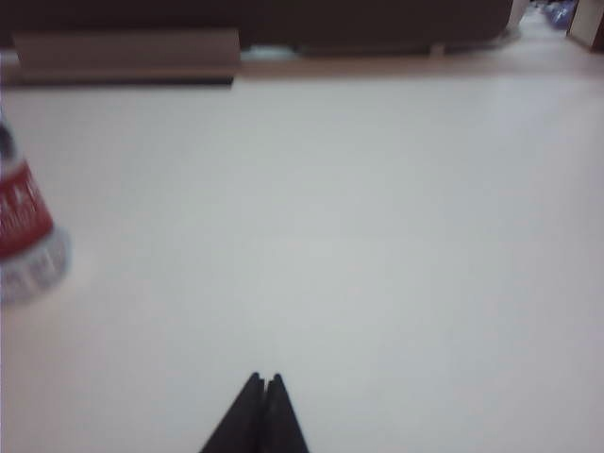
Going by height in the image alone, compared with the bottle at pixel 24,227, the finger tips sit lower.
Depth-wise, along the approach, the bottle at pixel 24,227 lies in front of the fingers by 16.3 centimeters.
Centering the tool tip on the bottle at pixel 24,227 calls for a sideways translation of 17.2 centimeters to the left.
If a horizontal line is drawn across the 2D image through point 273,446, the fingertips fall above it.
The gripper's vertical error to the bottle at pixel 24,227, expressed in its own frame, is 6.1 centimeters down.
